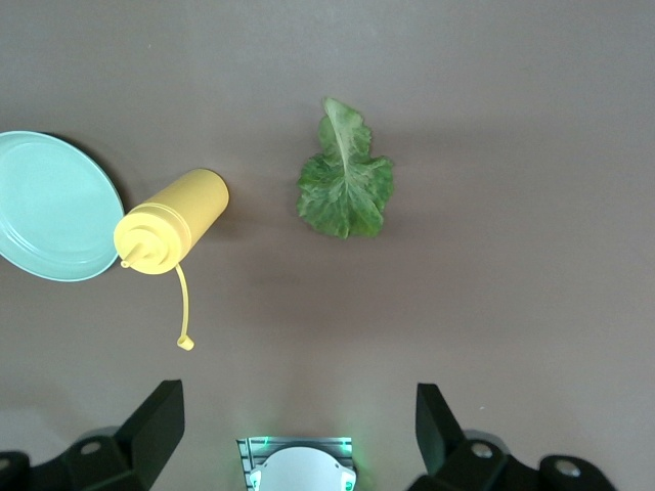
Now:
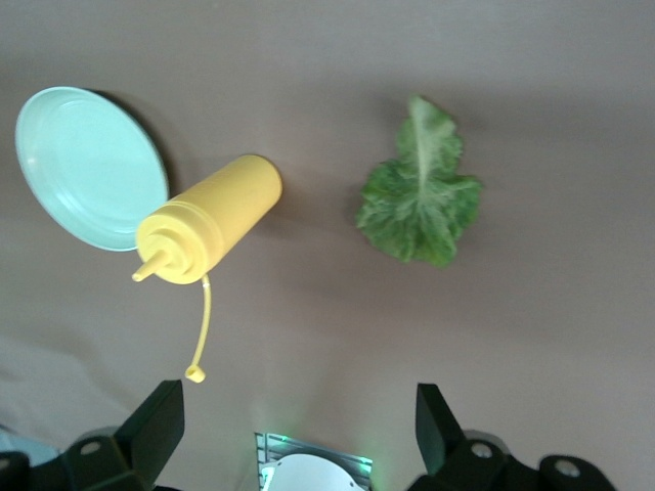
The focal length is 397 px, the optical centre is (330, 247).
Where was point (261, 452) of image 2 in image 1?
[246, 461]
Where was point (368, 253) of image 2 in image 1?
[313, 238]
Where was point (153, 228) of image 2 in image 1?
[129, 226]
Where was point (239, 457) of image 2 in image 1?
[225, 473]
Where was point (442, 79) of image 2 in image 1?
[345, 83]
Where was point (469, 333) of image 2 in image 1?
[409, 292]
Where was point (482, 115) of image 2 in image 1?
[381, 107]
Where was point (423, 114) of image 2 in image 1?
[335, 111]
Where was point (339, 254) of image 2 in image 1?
[288, 244]
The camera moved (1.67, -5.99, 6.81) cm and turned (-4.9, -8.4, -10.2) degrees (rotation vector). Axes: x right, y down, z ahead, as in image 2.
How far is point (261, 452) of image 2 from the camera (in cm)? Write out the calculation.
In image 1: (246, 461)
Lens distortion: small
Corrected for the turn = (246, 461) rotated by (4.9, 8.4, 10.2) degrees = (276, 403)
Disparity in y = 403 - 452 = -49 px
Pixels from centre = 403 - 247 = 156 px
Depth = (focal length * move down - pixels from centre * move ahead) / disparity = (397 * (-5.99) - 156 * 6.81) / (-49) = (-2378.03 - 1062.36) / (-49) = -3440.39 / (-49) = 70.2 cm
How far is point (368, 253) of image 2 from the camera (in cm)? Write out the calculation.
In image 1: (313, 238)
Lens distortion: small
Corrected for the turn = (313, 238) rotated by (4.9, 8.4, 10.2) degrees = (376, 206)
Disparity in y = 206 - 253 = -47 px
Pixels from centre = 206 - 247 = -41 px
Depth = (focal length * move down - pixels from centre * move ahead) / disparity = (397 * (-5.99) - (-41) * 6.81) / (-47) = (-2378.03 - (-279.21)) / (-47) = -2098.82 / (-47) = 44.7 cm
